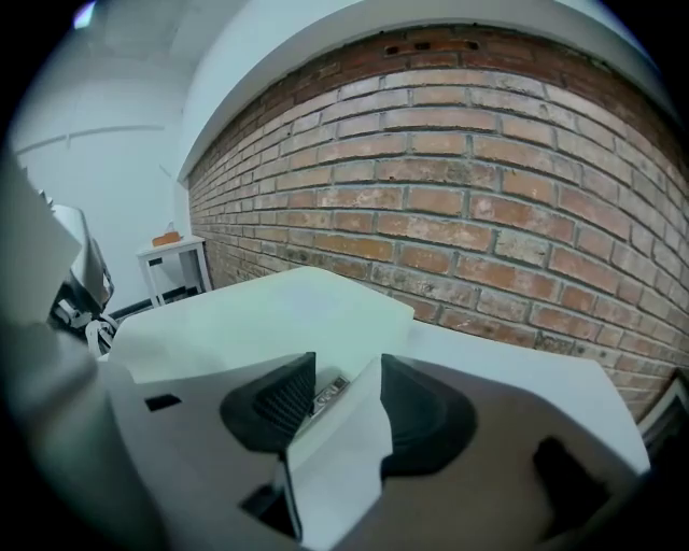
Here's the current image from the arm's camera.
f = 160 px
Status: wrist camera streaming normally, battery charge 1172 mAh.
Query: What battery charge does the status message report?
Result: 1172 mAh
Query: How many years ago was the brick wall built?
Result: Can't tell from the photo.
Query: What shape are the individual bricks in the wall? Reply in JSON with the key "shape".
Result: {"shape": "rectangular"}
Query: Find the distance between pixel column 338, row 183 and the brick wall at column 486, row 195.
Result: 12.9 inches.
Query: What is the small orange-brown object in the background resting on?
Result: It is resting on a small white table.
Query: What's the distance to pixel column 448, row 273 from the camera position?
Result: 12.0 inches.
Query: Can you tell how far pixel column 381, row 236 is from the camera?
Result: 14.1 inches.
Query: Identify whichever of pixel column 352, row 208 and the brick wall at column 486, row 195 lies farther from the camera.
Result: Pixel column 352, row 208.
